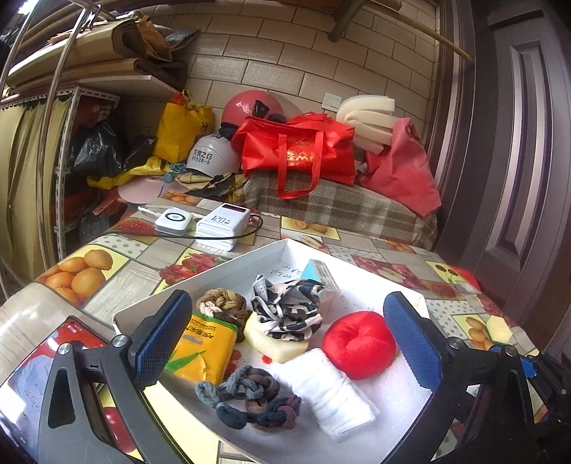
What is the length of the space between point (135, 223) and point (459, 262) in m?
1.157

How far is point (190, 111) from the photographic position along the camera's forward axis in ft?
2.429

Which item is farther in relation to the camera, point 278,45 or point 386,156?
point 278,45

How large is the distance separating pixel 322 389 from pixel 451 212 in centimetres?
89.8

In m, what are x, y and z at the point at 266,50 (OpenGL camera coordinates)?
(-0.095, 0.870, -0.848)

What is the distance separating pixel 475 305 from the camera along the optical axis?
0.376 metres

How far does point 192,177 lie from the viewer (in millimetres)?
763

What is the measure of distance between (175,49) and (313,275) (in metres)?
1.079

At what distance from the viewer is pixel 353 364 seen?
16.3 cm

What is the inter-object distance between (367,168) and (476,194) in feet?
1.666

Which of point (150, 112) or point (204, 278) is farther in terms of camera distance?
point (150, 112)

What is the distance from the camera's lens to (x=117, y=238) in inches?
11.42

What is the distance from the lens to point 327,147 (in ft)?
2.238

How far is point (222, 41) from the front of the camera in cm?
81.2

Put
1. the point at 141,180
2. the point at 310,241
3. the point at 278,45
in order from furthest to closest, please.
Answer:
the point at 278,45 → the point at 141,180 → the point at 310,241

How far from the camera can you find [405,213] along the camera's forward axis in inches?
28.78

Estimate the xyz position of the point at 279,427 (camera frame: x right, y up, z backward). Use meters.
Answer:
(-0.004, -0.120, -0.104)

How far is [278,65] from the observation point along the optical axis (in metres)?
0.881

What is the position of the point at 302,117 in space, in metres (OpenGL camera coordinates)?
(0.060, 0.406, -0.746)

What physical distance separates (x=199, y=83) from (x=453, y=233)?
4.365 ft

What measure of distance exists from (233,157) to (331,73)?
25.45 inches

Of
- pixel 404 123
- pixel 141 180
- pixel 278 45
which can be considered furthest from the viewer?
pixel 278 45

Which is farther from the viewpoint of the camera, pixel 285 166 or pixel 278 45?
pixel 278 45
